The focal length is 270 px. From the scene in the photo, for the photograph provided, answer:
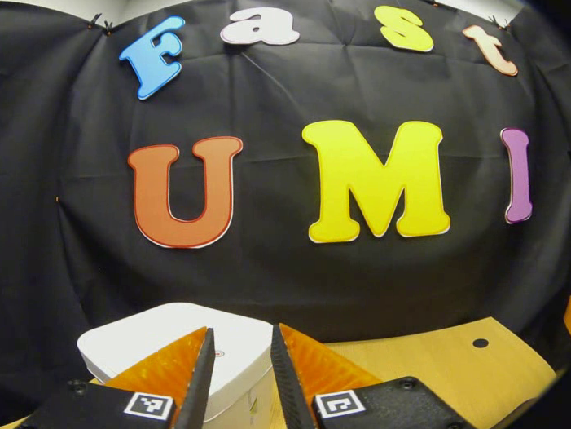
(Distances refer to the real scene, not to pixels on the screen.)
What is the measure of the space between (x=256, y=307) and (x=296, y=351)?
49.8cm

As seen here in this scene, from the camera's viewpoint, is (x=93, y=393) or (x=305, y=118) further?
(x=305, y=118)

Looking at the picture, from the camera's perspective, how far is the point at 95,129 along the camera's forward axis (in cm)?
58.0

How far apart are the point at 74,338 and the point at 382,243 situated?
936mm

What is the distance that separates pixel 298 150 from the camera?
1.807ft

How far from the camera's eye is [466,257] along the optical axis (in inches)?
20.65

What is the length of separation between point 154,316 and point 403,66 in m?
0.83

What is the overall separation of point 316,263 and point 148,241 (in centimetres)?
41.0

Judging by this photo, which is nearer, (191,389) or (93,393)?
(93,393)

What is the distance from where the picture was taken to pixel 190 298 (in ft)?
1.91

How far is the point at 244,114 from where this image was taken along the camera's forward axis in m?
0.58

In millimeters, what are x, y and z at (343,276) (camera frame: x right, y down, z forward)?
(129, 150, 546)

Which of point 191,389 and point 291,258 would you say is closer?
point 191,389

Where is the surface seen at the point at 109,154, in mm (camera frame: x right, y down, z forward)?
(-477, -195, 582)

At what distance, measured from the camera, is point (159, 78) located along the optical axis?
585mm

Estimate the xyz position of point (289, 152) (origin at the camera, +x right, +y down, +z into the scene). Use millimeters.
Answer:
(11, -152, 554)

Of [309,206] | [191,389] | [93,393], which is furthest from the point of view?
[309,206]

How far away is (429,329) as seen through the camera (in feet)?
1.90

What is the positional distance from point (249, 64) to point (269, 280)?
0.61 metres

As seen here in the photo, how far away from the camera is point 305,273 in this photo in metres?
0.55

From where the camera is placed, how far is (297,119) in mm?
555

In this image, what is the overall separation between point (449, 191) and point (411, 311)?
34.1 centimetres

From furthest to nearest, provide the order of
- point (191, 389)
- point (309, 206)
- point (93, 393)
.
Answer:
1. point (309, 206)
2. point (191, 389)
3. point (93, 393)
